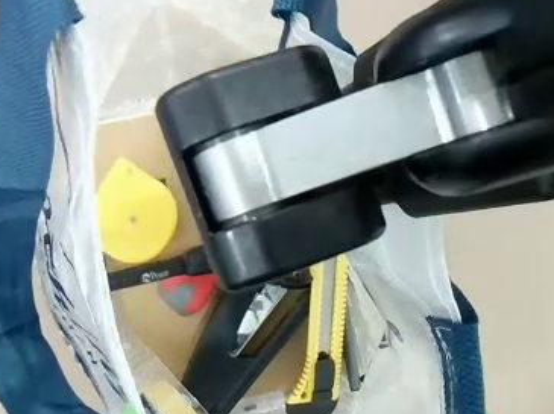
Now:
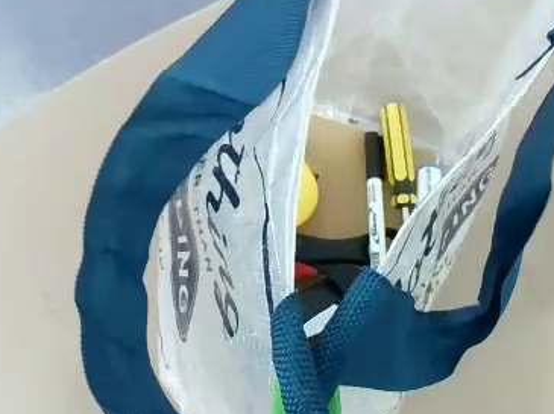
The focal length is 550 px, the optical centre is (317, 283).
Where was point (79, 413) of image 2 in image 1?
out of view
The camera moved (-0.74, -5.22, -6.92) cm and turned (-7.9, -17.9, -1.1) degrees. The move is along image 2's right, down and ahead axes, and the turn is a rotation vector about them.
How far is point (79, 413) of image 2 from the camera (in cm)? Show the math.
Match in image 1: out of view, so can't triangulate
Depth: about 48.5 cm
